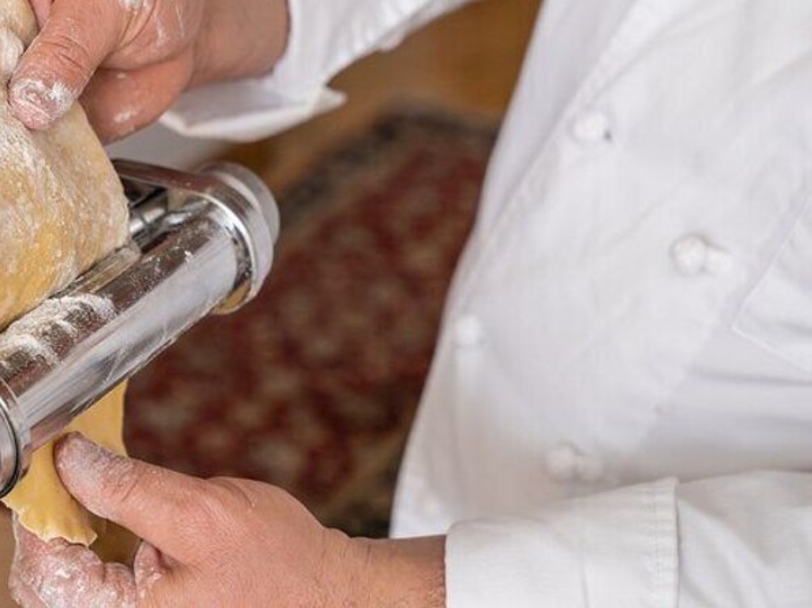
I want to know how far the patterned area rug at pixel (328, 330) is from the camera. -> 7.3 ft
